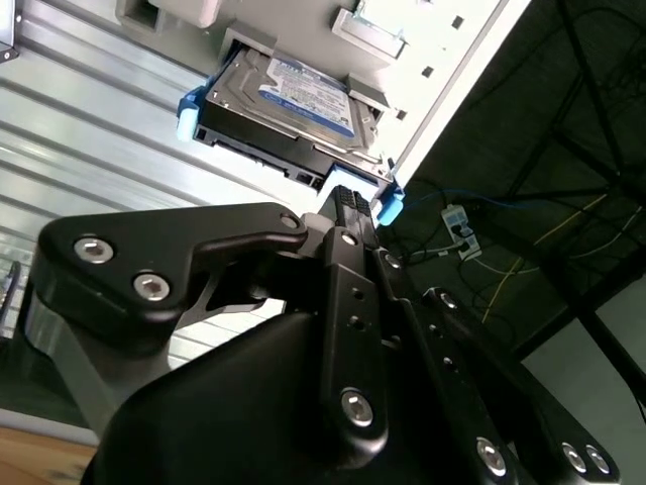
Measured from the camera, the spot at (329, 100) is 25.9 centimetres away.
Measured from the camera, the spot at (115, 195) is 38.7 centimetres away.
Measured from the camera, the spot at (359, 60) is 30.8 centimetres away.
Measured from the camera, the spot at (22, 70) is 32.0 centimetres away.
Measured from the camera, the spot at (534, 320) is 167.2 centimetres away.
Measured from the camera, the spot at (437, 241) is 144.7 centimetres away.
